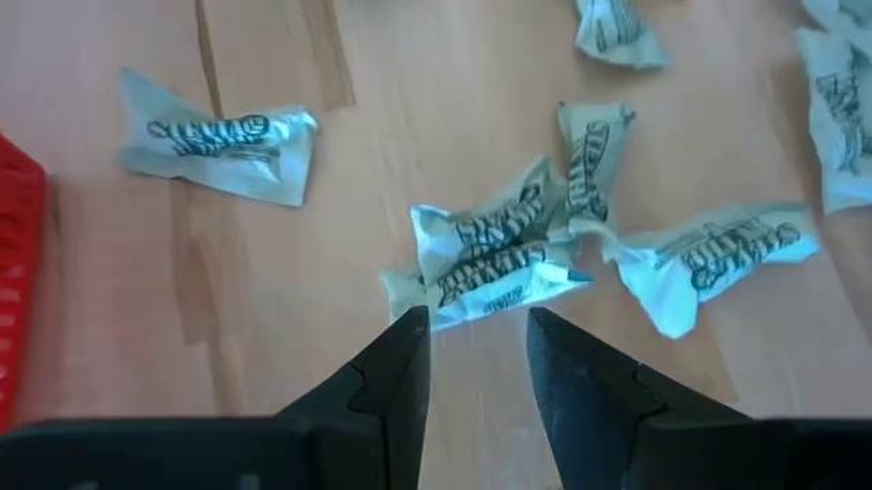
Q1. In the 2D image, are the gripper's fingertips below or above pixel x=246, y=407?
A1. above

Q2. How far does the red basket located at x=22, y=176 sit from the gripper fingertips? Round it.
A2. about 5 in

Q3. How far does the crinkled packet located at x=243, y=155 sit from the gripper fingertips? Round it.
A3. about 4 in

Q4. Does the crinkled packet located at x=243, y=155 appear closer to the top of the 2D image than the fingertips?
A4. yes

